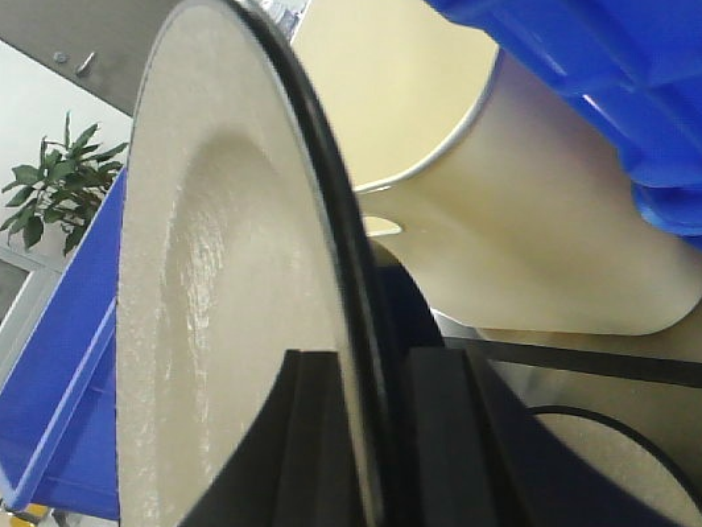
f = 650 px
In camera coordinates, the surface at 335,12 has a depth of 50.1 centimetres.
The segment joining the surface at 453,307 and the surface at 465,452 has a length of 39.2 centimetres.
The camera depth at the surface at 297,225 is 16.2 centimetres.
Judging by eye, the surface at 453,307 is 47.2 centimetres from the camera.
